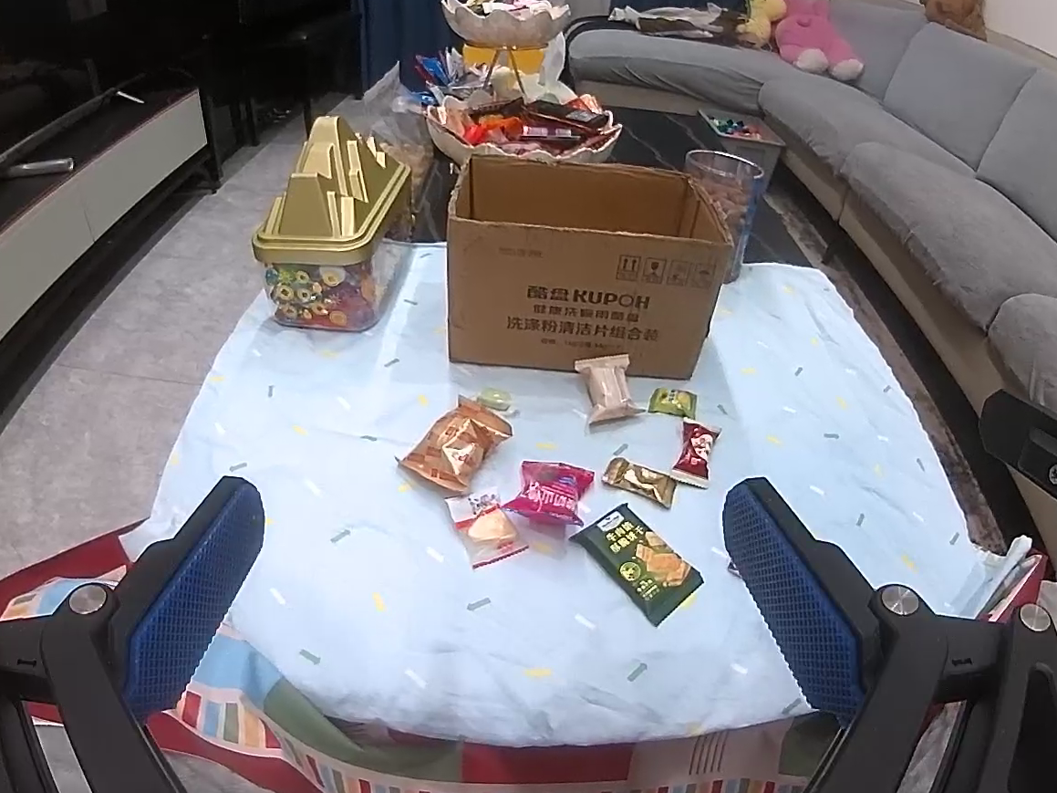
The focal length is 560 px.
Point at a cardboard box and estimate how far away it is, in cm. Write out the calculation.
Pixel: (568, 259)
Edges: (448, 257), (722, 277)
Size in pixels = sqrt((722 - 448)^2 + (277 - 257)^2) = 275 px
Real size: about 22.8 cm
Distance from the camera = focal length * real size / size in pixels = 560 * 22.8 / 275 = 46.4 cm
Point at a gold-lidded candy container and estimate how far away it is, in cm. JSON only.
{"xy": [325, 247], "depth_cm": 50.0}
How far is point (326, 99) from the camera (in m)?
2.59
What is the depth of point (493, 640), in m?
0.32
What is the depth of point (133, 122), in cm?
131.5
